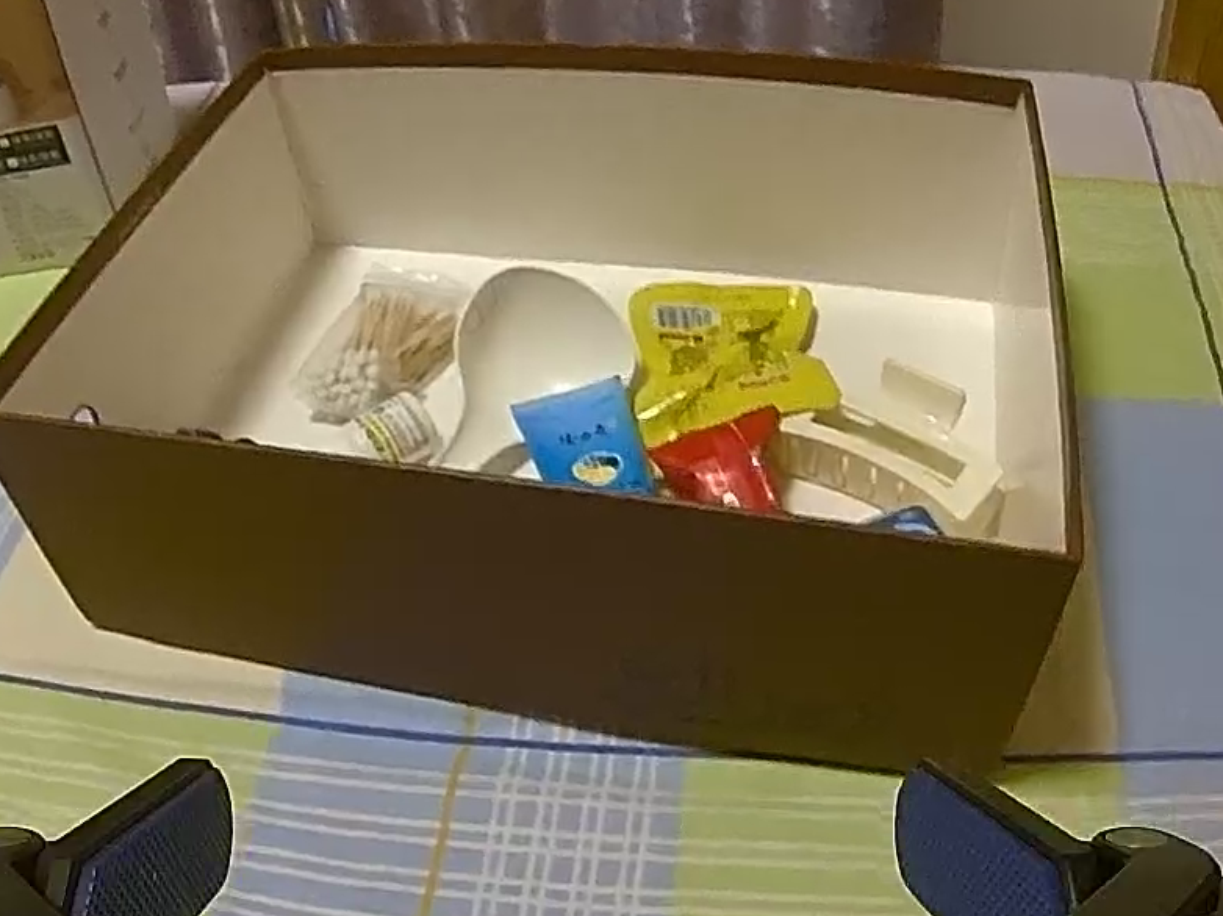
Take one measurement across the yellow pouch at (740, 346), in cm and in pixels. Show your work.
Actual size ≈ 7.5 cm
Opposite edges: (642, 367), (810, 332)
Size in pixels = √((810 − 642)² + (367 − 332)²) = 172 px
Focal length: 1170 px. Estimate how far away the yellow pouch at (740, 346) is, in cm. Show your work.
Distance = focal length × actual size ÷ size in pixels = 1170 × 7.5 ÷ 172 = 51.0 cm
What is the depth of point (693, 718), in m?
0.368
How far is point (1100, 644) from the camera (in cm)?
38.5
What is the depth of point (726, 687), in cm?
34.9
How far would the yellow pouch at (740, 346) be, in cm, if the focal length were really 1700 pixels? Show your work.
Distance = focal length × actual size ÷ size in pixels = 1700 × 7.5 ÷ 172 = 74.1 cm
